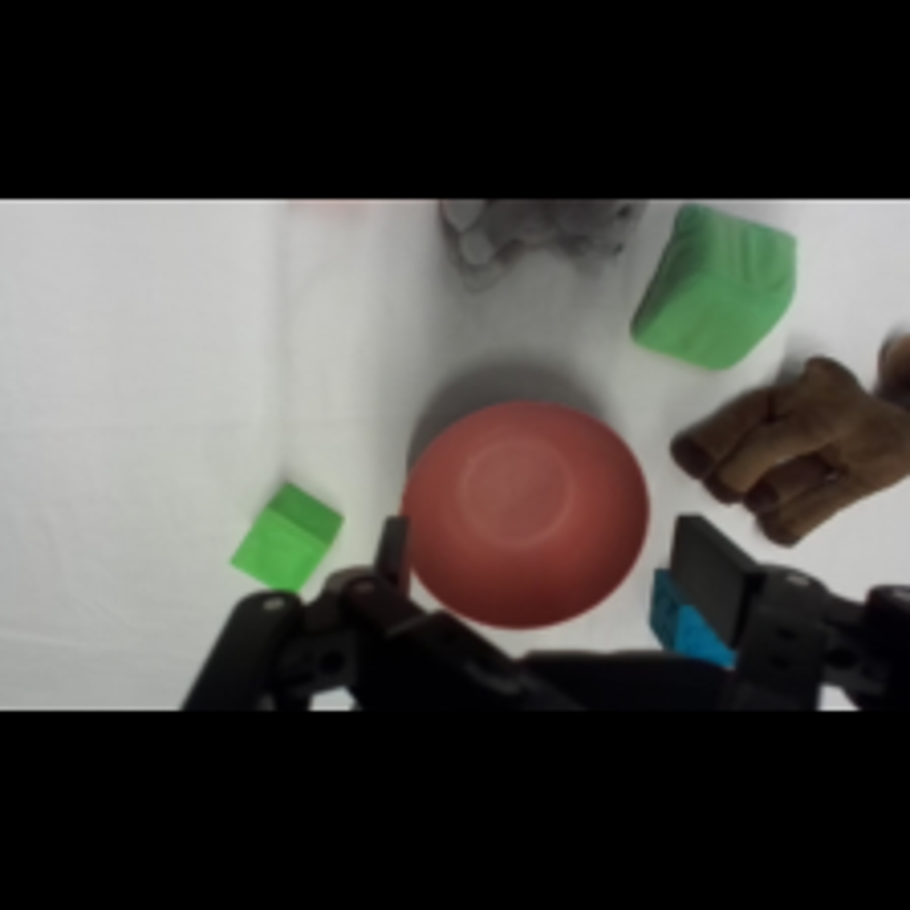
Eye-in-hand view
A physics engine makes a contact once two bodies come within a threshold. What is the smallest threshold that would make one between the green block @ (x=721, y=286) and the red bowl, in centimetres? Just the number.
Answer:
7
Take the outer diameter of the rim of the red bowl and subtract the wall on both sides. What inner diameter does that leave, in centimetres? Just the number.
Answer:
17
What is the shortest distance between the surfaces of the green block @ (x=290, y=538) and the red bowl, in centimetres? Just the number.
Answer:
6
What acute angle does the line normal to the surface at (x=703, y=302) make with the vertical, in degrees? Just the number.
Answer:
35
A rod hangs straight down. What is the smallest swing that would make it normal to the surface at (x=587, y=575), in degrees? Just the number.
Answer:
54
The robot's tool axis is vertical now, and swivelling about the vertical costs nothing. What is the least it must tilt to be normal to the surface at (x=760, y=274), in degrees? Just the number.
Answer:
29
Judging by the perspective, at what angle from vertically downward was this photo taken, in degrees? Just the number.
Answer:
17
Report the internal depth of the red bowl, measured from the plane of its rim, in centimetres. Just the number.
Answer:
5
